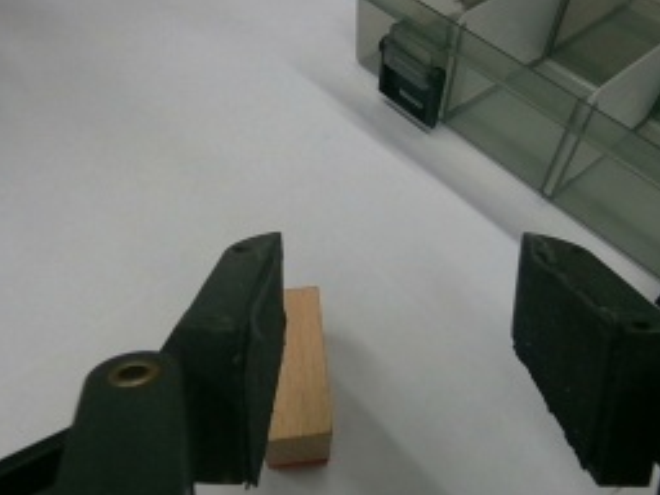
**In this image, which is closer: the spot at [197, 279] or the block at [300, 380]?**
block at [300, 380]

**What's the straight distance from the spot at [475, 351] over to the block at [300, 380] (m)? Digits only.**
0.056

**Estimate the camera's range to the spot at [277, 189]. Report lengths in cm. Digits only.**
18.7

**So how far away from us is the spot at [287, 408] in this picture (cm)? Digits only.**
11.8

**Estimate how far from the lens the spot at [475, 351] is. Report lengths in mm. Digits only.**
152

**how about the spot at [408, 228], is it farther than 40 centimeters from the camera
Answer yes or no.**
No

